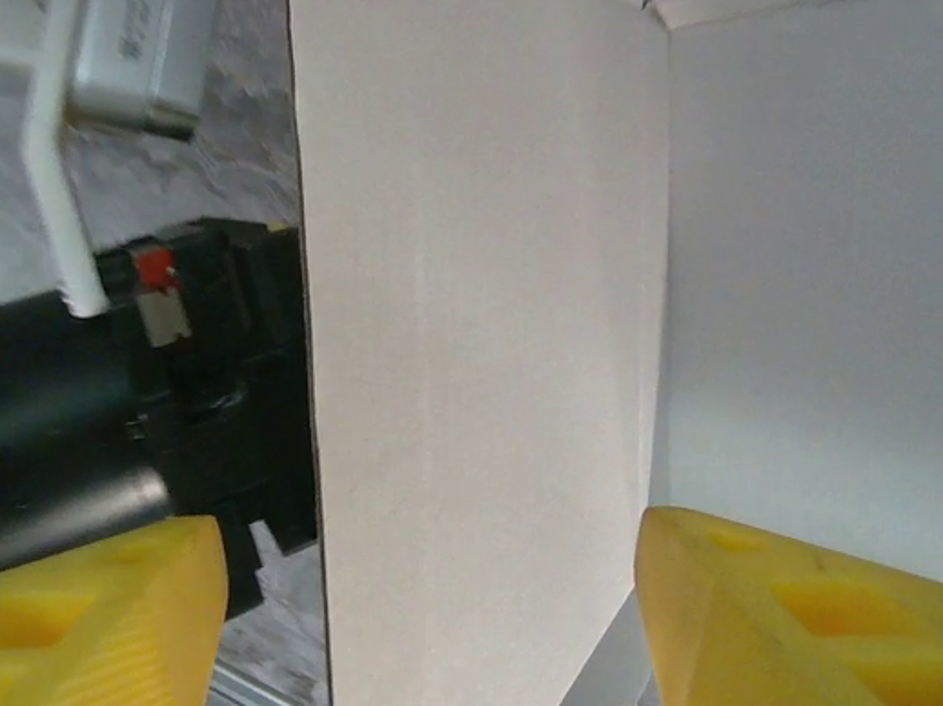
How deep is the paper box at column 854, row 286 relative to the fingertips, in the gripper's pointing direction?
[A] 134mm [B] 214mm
[A]
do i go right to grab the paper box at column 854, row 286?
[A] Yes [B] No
[A]
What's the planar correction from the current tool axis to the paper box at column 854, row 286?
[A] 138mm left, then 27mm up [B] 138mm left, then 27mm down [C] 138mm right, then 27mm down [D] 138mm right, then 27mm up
[C]
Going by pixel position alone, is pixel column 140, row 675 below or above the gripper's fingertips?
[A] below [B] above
[A]
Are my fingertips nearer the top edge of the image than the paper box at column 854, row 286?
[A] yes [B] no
[B]
